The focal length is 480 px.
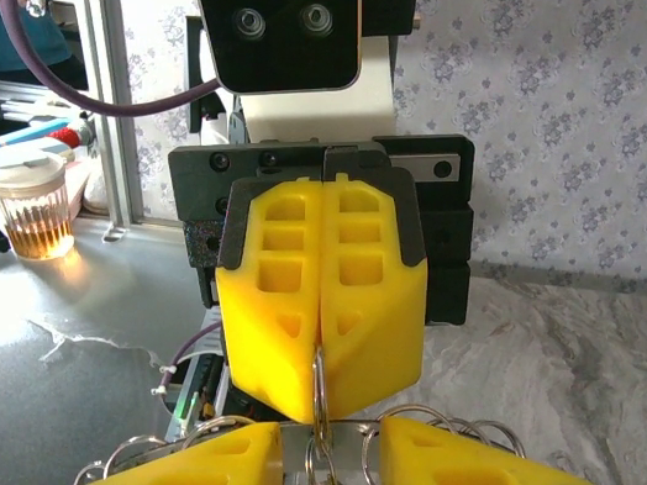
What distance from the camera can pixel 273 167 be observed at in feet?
0.520

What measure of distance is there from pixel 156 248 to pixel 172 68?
251mm

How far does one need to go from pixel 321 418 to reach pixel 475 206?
0.692 m

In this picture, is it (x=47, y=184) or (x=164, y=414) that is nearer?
(x=164, y=414)

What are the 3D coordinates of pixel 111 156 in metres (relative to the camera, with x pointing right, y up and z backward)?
(-0.301, 0.123, -0.690)

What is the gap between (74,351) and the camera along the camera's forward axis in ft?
1.741

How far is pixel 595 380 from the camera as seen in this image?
58.5cm

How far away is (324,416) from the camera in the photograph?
96 mm

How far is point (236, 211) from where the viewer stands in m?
0.131

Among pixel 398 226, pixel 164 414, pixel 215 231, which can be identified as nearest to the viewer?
pixel 398 226

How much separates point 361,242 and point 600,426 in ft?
1.785

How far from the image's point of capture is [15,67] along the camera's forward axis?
3.937 feet

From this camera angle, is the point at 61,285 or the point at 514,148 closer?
the point at 61,285

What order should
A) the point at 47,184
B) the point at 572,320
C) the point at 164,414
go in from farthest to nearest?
the point at 572,320, the point at 47,184, the point at 164,414

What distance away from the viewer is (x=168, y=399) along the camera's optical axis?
1.623ft

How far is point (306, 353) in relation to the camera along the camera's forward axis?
9.8 centimetres

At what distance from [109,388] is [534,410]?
1.528 feet

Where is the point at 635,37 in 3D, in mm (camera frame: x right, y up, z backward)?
(389, 256, -604)

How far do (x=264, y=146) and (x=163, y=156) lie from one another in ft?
1.978

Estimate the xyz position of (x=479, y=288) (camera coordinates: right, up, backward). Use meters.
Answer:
(0.233, -0.069, -0.717)

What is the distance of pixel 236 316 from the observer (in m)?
0.110

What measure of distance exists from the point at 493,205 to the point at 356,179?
2.139 feet

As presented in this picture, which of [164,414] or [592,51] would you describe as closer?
[164,414]
